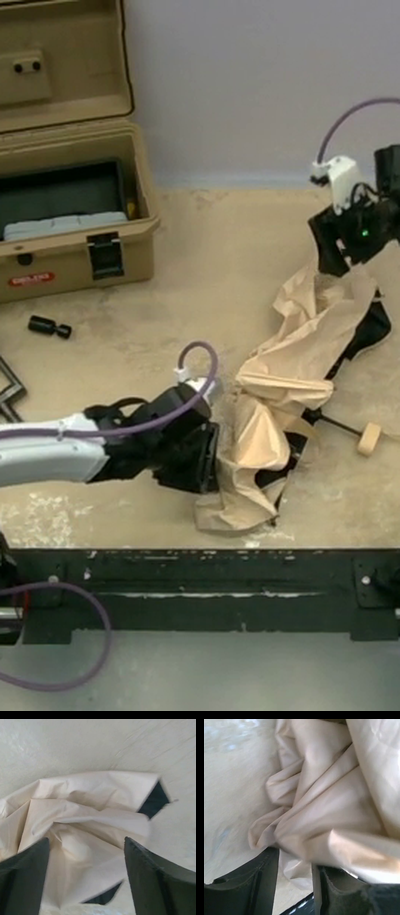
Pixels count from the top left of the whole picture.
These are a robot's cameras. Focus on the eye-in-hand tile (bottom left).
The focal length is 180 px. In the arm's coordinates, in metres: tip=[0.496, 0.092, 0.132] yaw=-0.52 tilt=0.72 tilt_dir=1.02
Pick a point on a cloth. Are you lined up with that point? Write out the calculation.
Cloth: at (76, 813)
Going straight down, the gripper lands at: (85, 836)
Error right in the picture ~ -0.010 m
Error up in the picture ~ 0.028 m
Picture right, in the arm's axes = (cos(yaw), sin(yaw)) = (cos(-0.52), sin(-0.52)) = (0.868, -0.497)
Picture up, in the arm's axes = (-sin(yaw), cos(yaw)) = (0.497, 0.868)
Move = error right * picture right + error up * picture up = -0.010 * (0.868, -0.497) + 0.028 * (0.497, 0.868) = (0.005, 0.029) m
Target = tip + move = (0.496, 0.092) + (0.005, 0.029) = (0.501, 0.121) m
Length of the move = sqrt(0.005**2 + 0.029**2) = 0.029 m
Lined up (within 0.02 m)? 0.029 >= 0.02, so no
